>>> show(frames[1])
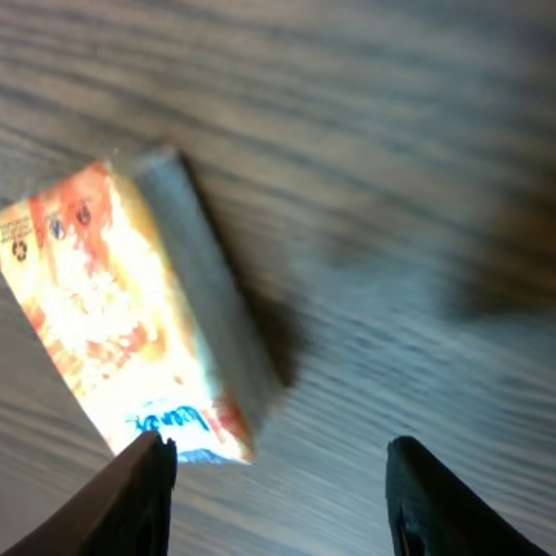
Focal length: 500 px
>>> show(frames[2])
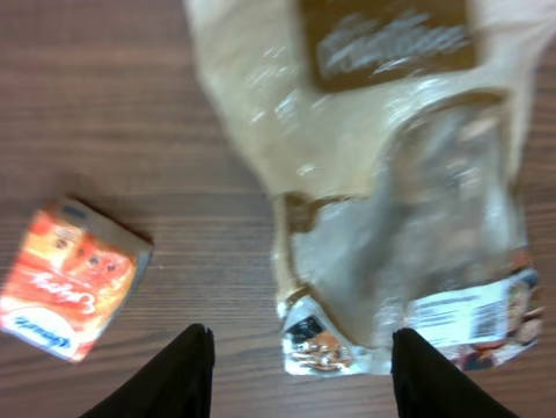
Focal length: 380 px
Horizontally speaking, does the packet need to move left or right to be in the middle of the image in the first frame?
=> right
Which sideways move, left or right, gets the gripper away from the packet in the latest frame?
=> right
